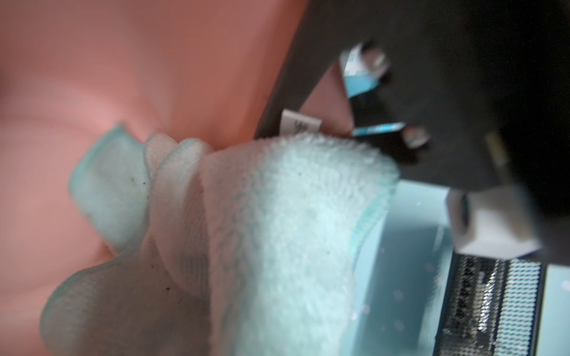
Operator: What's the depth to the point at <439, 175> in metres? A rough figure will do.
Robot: Roughly 0.07 metres
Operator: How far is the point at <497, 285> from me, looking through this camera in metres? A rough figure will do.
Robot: Roughly 0.31 metres
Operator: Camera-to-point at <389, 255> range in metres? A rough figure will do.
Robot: Roughly 0.54 metres
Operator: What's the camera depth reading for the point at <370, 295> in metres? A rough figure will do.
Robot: Roughly 0.54 metres
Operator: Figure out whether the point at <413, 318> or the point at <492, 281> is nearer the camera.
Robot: The point at <492, 281>
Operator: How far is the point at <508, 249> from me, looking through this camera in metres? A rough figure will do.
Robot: Roughly 0.08 metres
